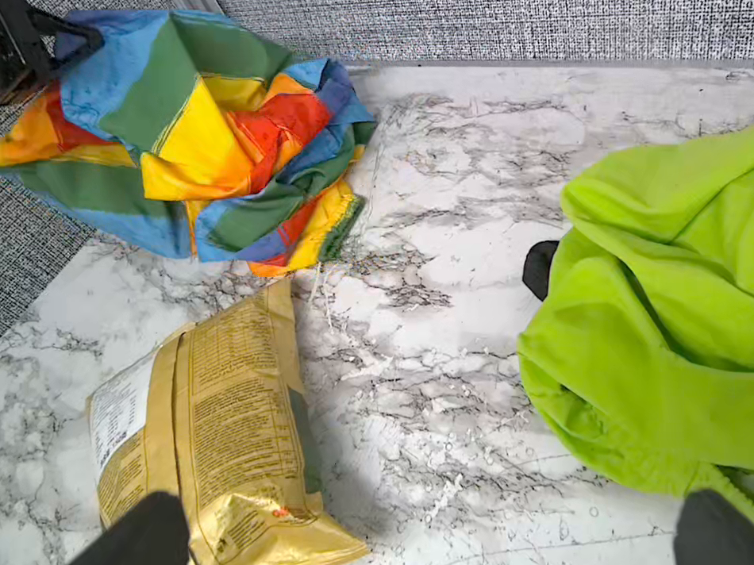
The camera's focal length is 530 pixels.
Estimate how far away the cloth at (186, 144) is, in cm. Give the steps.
Real size ≈ 23.7 cm
Opposite edges: (145, 248), (235, 25)
Size in pixels = √((235 - 145)² + (248 - 25)²) = 240 px
Depth = focal length × real size / size in pixels = 530 × 23.7 / 240 = 52.3 cm
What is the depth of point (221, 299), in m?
0.569
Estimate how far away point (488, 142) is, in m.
0.589
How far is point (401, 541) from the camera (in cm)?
36.5
